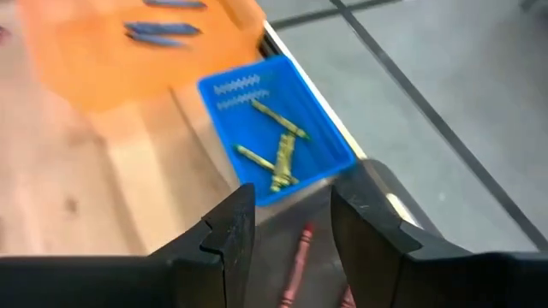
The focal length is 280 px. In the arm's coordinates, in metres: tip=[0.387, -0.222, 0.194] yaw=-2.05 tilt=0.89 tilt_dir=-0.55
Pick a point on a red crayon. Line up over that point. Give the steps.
Red crayon: at (292, 289)
Where the gripper would land: (264, 268)
Offset right in the image ≈ 0.027 m
Offset up in the image ≈ -0.019 m
Image right, in the arm's axes = (cos(yaw), sin(yaw)) = (cos(-2.05), sin(-2.05)) = (-0.461, -0.887)
Image up, in the arm's axes = (-sin(yaw), cos(yaw)) = (0.887, -0.461)
Move = offset right × image right + offset up × image up = 0.027 × (-0.461, -0.887) + (-0.019) × (0.887, -0.461) = (-0.029, -0.015) m
New position = tip + move = (0.387, -0.222) + (-0.029, -0.015) = (0.358, -0.237) m
Distance to move = √((-0.029)² + (-0.015)²) = 0.033 m
Lined up before moving (within 0.02 m)? 0.033 ≥ 0.02, so no
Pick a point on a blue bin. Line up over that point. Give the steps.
Blue bin: at (267, 81)
Where the gripper would land: (264, 268)
Offset right in the image ≈ -0.005 m
Offset up in the image ≈ 0.208 m
Image right, in the arm's axes = (cos(yaw), sin(yaw)) = (cos(-2.05), sin(-2.05)) = (-0.461, -0.887)
Image up, in the arm's axes = (-sin(yaw), cos(yaw)) = (0.887, -0.461)
Move = offset right × image right + offset up × image up = -0.005 × (-0.461, -0.887) + 0.208 × (0.887, -0.461) = (0.187, -0.091) m
New position = tip + move = (0.387, -0.222) + (0.187, -0.091) = (0.574, -0.313) m
Distance to move = √(0.187² + (-0.091)²) = 0.208 m
Lined up before moving (within 0.02 m)? 0.208 ≥ 0.02, so no
